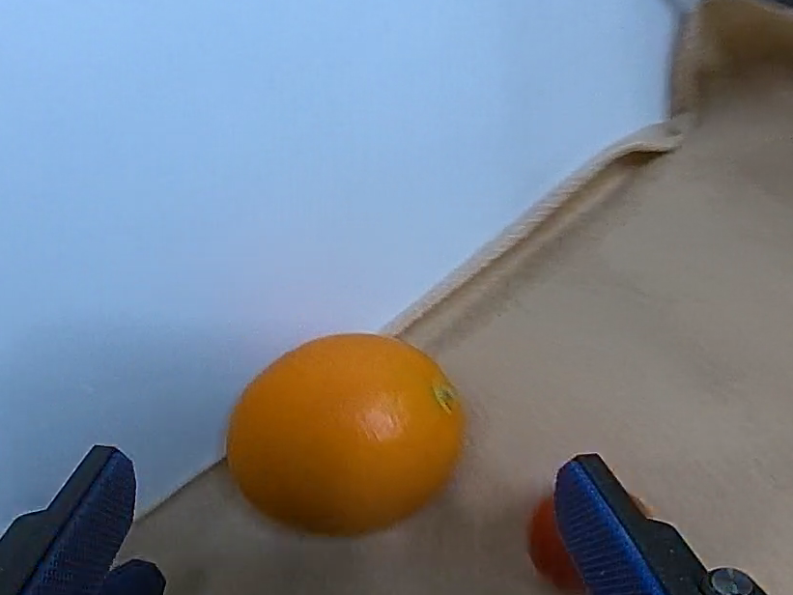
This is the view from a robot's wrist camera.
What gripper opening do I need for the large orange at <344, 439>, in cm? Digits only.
7.1
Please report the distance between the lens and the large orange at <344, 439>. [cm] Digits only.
15.9
